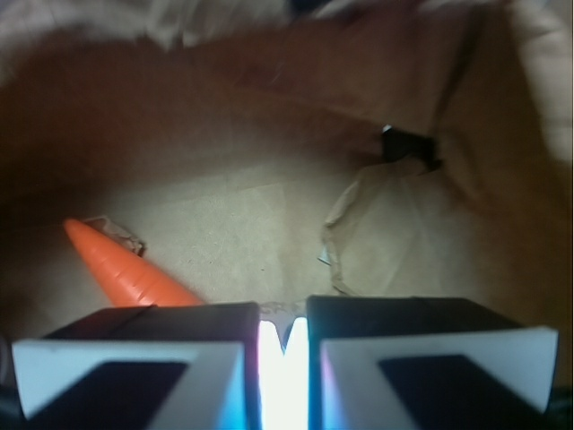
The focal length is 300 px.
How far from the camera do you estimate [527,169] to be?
0.086m

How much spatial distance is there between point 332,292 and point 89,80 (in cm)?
13.8

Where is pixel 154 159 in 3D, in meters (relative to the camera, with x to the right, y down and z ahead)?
(-0.061, -0.031, 0.152)

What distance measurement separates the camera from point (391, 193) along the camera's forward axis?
0.152 m

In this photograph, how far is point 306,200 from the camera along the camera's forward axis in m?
0.160

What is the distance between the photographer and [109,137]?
13.6 centimetres

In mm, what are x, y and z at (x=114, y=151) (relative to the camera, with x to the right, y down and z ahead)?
(-78, -34, 143)

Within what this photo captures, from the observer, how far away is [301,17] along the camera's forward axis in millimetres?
66

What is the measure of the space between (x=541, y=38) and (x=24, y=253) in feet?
0.691

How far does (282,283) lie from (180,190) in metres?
0.072

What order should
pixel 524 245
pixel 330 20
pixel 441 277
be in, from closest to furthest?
pixel 330 20, pixel 524 245, pixel 441 277

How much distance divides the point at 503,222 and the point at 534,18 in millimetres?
96

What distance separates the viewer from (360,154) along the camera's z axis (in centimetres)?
16.4

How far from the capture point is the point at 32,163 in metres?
0.130

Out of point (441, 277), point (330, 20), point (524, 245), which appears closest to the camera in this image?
point (330, 20)

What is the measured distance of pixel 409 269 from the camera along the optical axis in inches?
5.78

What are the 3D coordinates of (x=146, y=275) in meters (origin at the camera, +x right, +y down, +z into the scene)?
(-0.054, 0.024, 0.125)

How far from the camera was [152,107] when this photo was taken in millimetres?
132

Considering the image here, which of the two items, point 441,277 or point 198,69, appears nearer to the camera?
point 198,69

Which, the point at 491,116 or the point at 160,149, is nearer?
the point at 491,116

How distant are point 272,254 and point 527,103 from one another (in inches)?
4.55

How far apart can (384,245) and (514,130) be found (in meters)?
0.081

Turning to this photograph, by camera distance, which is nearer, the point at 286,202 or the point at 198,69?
the point at 198,69
